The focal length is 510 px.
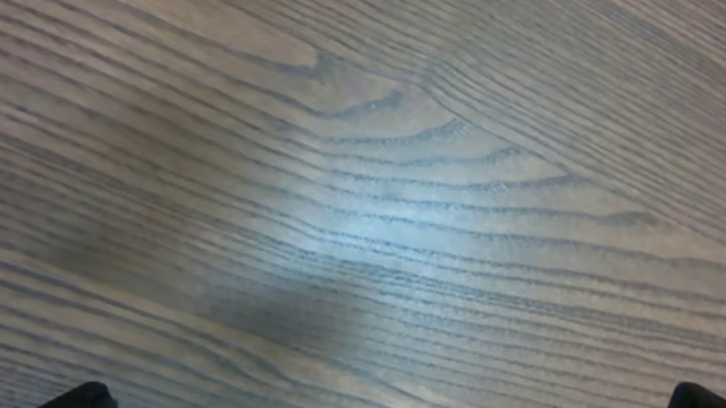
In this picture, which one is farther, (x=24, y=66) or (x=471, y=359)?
(x=471, y=359)

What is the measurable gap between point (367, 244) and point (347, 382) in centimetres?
6.1

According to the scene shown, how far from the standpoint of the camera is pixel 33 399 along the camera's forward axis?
19.6cm

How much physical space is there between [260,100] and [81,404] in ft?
0.519

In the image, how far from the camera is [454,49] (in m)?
0.240

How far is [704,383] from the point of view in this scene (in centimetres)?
25.6

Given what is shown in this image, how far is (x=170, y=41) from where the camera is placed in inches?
8.50

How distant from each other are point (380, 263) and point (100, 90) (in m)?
0.134

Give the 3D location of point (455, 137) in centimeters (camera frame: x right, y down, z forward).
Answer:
(4.3, -3.0, 23.7)

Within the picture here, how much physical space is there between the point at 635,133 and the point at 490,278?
10.8 cm

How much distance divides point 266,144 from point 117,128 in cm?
5.9

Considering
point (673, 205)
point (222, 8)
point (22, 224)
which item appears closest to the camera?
point (22, 224)

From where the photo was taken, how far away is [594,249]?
24.8cm

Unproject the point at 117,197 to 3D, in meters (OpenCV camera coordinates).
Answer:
(-0.097, -0.002, 0.207)

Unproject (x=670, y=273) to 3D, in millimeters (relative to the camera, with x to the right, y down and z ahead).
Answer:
(160, 36, 256)

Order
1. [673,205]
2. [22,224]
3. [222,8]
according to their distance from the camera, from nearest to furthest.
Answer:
1. [22,224]
2. [222,8]
3. [673,205]

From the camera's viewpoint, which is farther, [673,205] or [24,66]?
[673,205]

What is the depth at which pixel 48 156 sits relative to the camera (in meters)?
0.203

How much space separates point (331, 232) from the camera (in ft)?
0.732

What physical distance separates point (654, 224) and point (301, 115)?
0.185 meters

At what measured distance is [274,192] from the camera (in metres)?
0.220

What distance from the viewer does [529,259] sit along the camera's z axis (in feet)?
0.790

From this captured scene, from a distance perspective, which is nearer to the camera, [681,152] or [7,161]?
[7,161]
